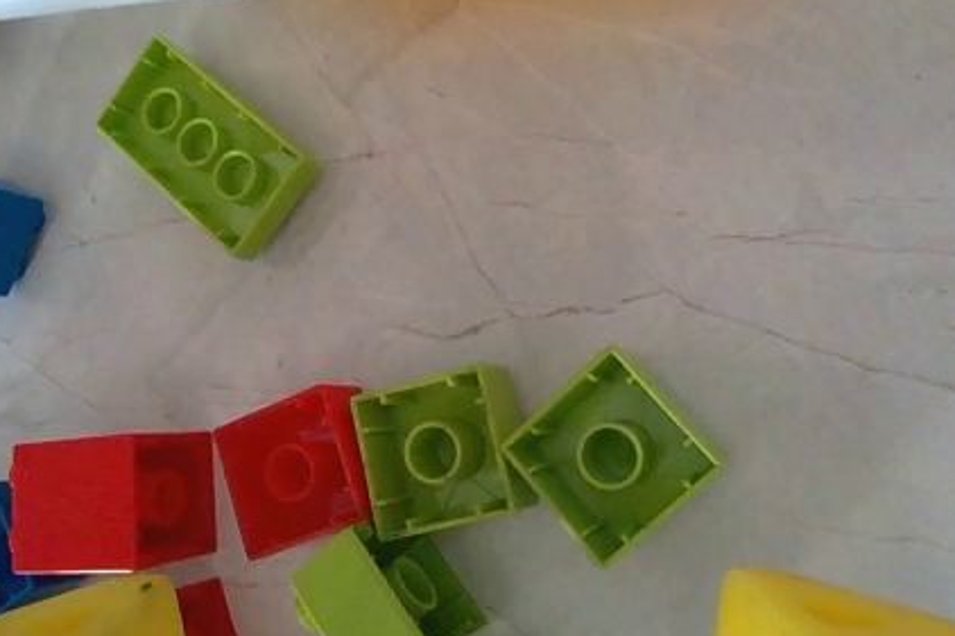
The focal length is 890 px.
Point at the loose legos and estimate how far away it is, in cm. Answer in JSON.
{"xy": [397, 485], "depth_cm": 19.7}
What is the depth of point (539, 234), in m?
0.209
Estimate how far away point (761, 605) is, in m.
0.081
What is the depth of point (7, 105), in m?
0.282
